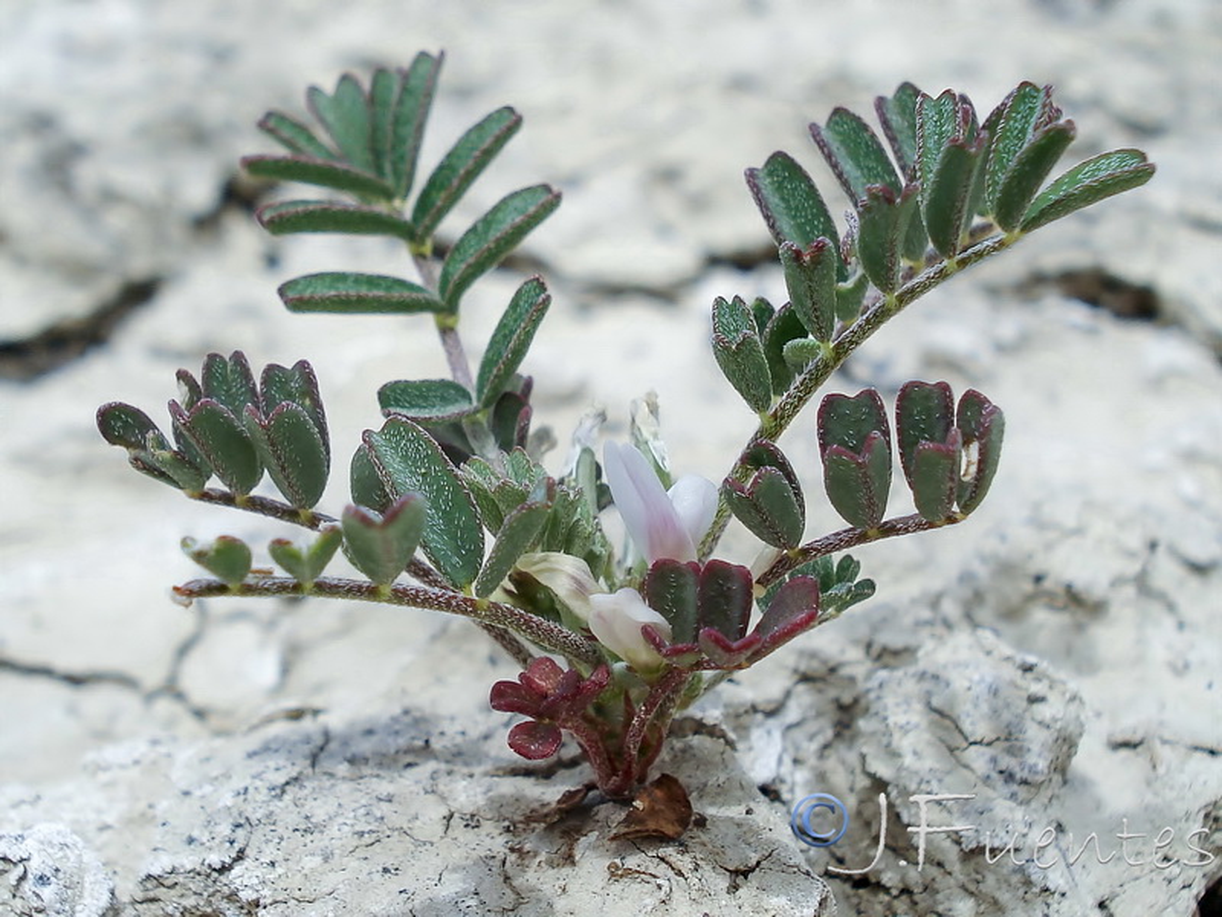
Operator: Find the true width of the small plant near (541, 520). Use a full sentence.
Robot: The span of the small plant near (541, 520) from edge to edge is 59 millimetres.
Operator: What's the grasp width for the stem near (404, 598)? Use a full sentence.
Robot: The width of the stem near (404, 598) is 1 millimetre.
